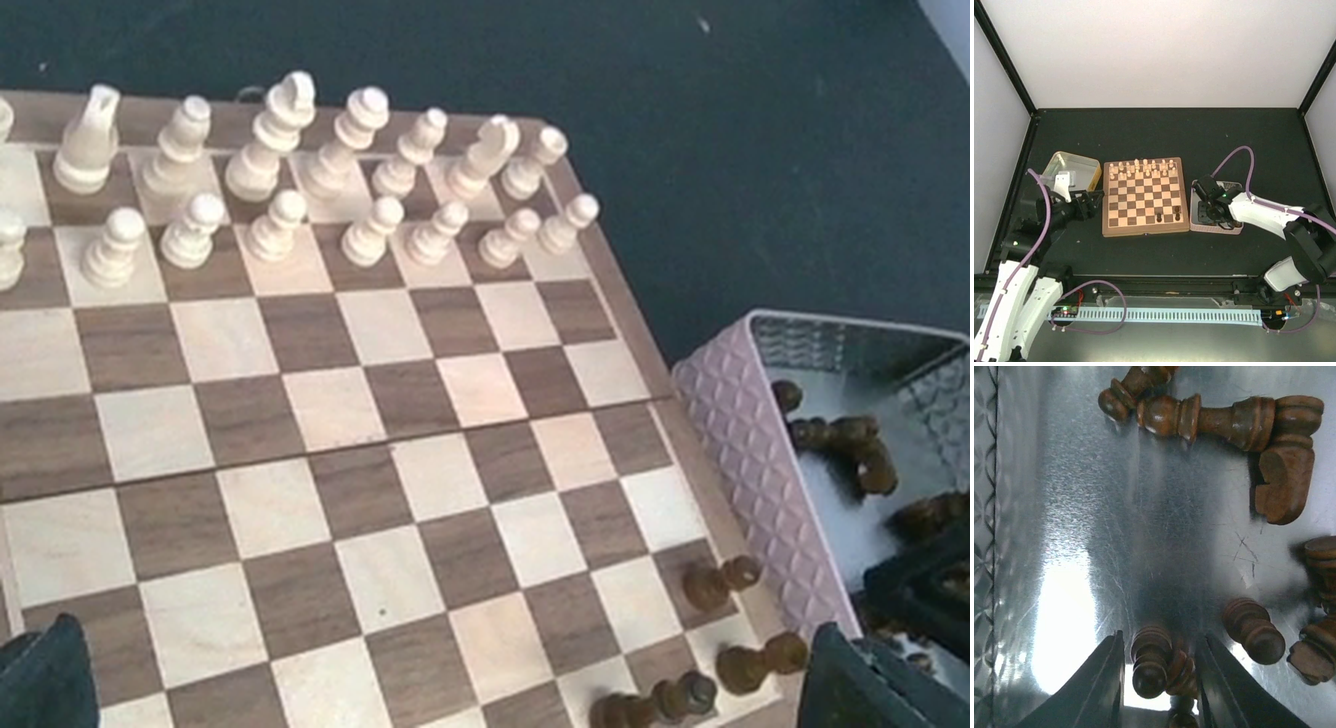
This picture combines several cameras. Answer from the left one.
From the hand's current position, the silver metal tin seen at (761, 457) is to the right.
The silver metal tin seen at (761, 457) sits 42.1 centimetres from the camera.
